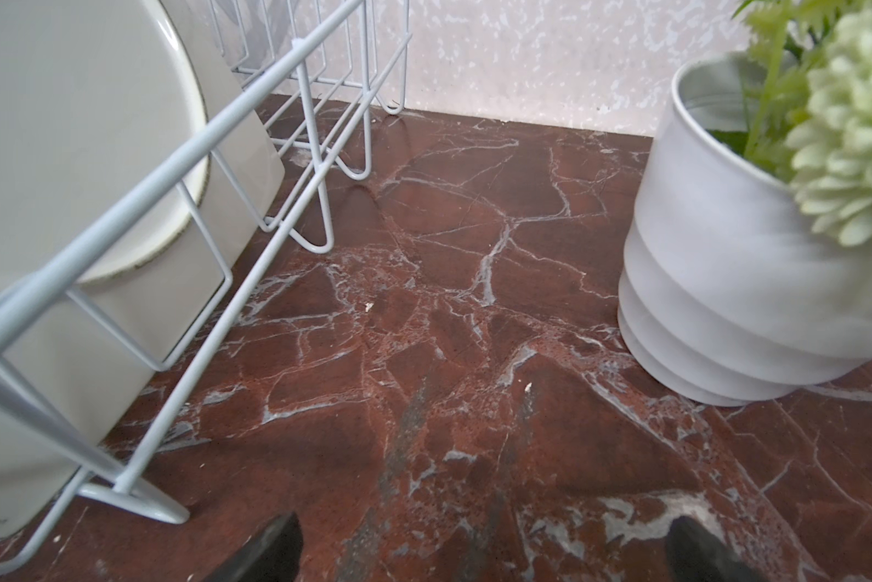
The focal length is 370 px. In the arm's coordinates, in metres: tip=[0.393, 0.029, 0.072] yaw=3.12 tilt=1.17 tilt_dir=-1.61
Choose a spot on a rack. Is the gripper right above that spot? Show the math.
Rack: at (193, 154)
Spot straight below the gripper: (466, 575)
Error right in the image: about -0.079 m
Error up in the image: about 0.074 m
Image right, in the arm's axes = (cos(yaw), sin(yaw)) = (cos(3.12), sin(3.12)) = (-1.000, 0.022)
Image up, in the arm's axes = (-sin(yaw), cos(yaw)) = (-0.022, -1.000)
Move = error right * image right + error up * image up = -0.079 * (-1.000, 0.022) + 0.074 * (-0.022, -1.000) = (0.077, -0.076) m
Target = tip + move = (0.393, 0.029) + (0.077, -0.076) = (0.470, -0.047) m
Length of the move = sqrt(0.077^2 + (-0.076)^2) = 0.108 m
Lined up (within 0.02 m)? 0.108 >= 0.02, so no
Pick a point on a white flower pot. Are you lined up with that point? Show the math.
White flower pot: at (717, 245)
Spot straight below the gripper: (466, 575)
Error right in the image: about 0.081 m
Error up in the image: about 0.077 m
Image right, in the arm's axes = (cos(yaw), sin(yaw)) = (cos(3.12), sin(3.12)) = (-1.000, 0.022)
Image up, in the arm's axes = (-sin(yaw), cos(yaw)) = (-0.022, -1.000)
Move = error right * image right + error up * image up = 0.081 * (-1.000, 0.022) + 0.077 * (-0.022, -1.000) = (-0.083, -0.075) m
Target = tip + move = (0.393, 0.029) + (-0.083, -0.075) = (0.310, -0.046) m
Length of the move = sqrt((-0.083)^2 + (-0.075)^2) = 0.112 m
Lined up (within 0.02 m)? 0.112 >= 0.02, so no
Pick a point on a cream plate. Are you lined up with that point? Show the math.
Cream plate: at (79, 132)
Spot straight below the gripper: (466, 575)
Error right in the image: about -0.143 m
Error up in the image: about 0.112 m
Image right, in the arm's axes = (cos(yaw), sin(yaw)) = (cos(3.12), sin(3.12)) = (-1.000, 0.022)
Image up, in the arm's axes = (-sin(yaw), cos(yaw)) = (-0.022, -1.000)
Move = error right * image right + error up * image up = -0.143 * (-1.000, 0.022) + 0.112 * (-0.022, -1.000) = (0.141, -0.115) m
Target = tip + move = (0.393, 0.029) + (0.141, -0.115) = (0.534, -0.086) m
Length of the move = sqrt(0.141^2 + (-0.115)^2) = 0.182 m
Lined up (within 0.02 m)? 0.182 >= 0.02, so no
